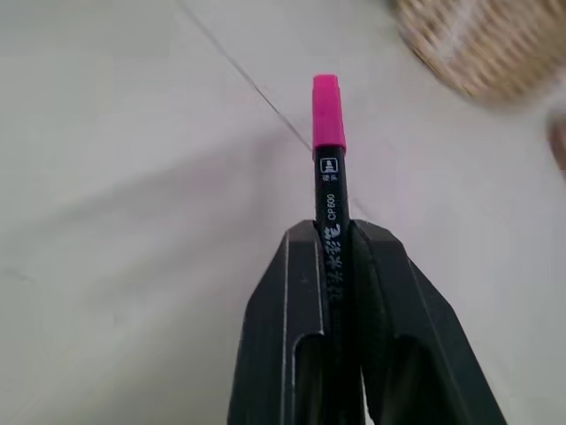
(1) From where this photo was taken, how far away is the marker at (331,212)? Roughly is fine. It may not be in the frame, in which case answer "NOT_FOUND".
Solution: 93 mm.
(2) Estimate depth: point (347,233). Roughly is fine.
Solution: 89 mm.
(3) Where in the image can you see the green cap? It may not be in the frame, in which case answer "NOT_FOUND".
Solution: NOT_FOUND
